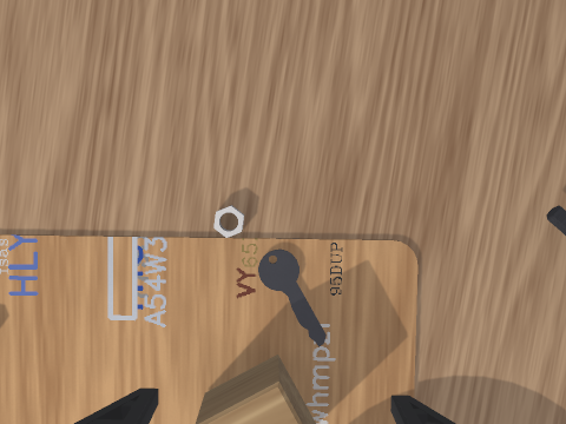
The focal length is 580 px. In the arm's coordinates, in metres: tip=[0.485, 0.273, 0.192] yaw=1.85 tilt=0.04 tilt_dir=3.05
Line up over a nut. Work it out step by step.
Nut: pixel (222, 229)
Spot straight below the gripper: (273, 305)
Gap right in the picture ≈ -0.024 m
Gap up in the picture ≈ 0.035 m
Picture right, in the arm's axes = (cos(yaw), sin(yaw)) = (cos(1.85), sin(1.85)) = (-0.276, 0.961)
Picture up, in the arm's axes = (-sin(yaw), cos(yaw)) = (-0.961, -0.276)
Move = gap right × picture right + gap up × picture up = -0.024 × (-0.276, 0.961) + 0.035 × (-0.961, -0.276) = (-0.027, -0.033) m
New position = tip + move = (0.485, 0.273) + (-0.027, -0.033) = (0.458, 0.240) m
Length of the move = √((-0.027)² + (-0.033)²) = 0.043 m
Lined up already (within 0.02 m)? 0.043 ≥ 0.02, so no
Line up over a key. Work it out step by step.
Key: pixel (288, 285)
Spot straight below the gripper: (273, 305)
Gap right in the picture ≈ 0.006 m
Gap up in the picture ≈ 0.010 m
Picture right, in the arm's axes = (cos(yaw), sin(yaw)) = (cos(1.85), sin(1.85)) = (-0.276, 0.961)
Picture up, in the arm's axes = (-sin(yaw), cos(yaw)) = (-0.961, -0.276)
Move = gap right × picture right + gap up × picture up = 0.006 × (-0.276, 0.961) + 0.010 × (-0.961, -0.276) = (-0.011, 0.003) m
New position = tip + move = (0.485, 0.273) + (-0.011, 0.003) = (0.474, 0.276) m
Length of the move = √((-0.011)² + 0.003²) = 0.011 m
Lined up already (within 0.02 m)? 0.011 < 0.02, so yes
